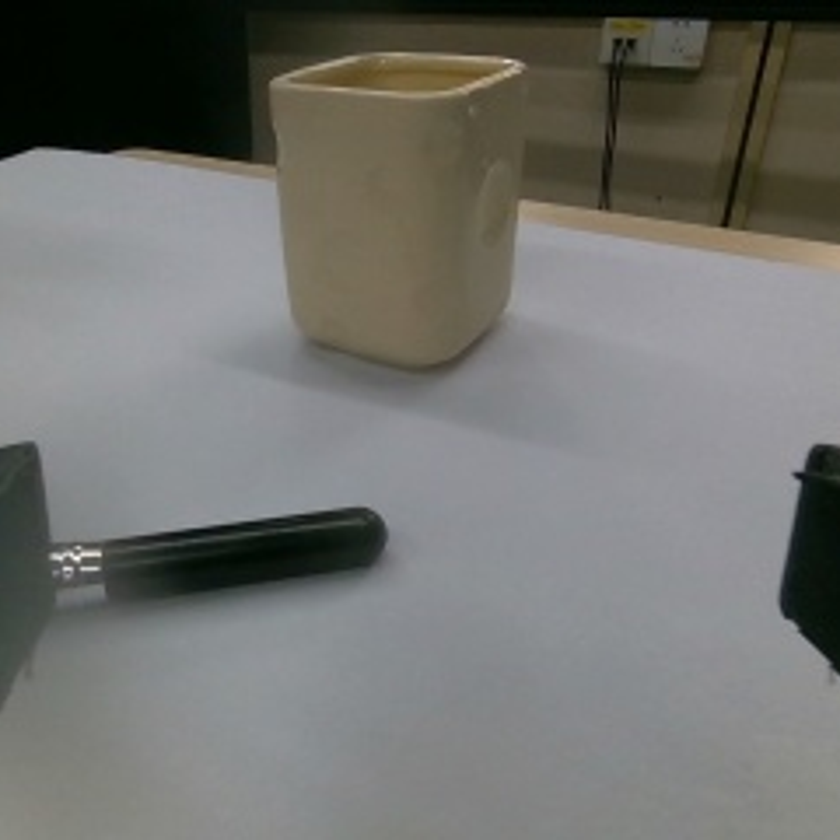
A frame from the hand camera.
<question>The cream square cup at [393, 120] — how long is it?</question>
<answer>The length of the cream square cup at [393, 120] is about 13.5 centimetres.</answer>
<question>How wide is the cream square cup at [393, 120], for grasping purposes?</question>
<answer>From the image, the width of the cream square cup at [393, 120] is estimated at 9.4 centimetres.</answer>
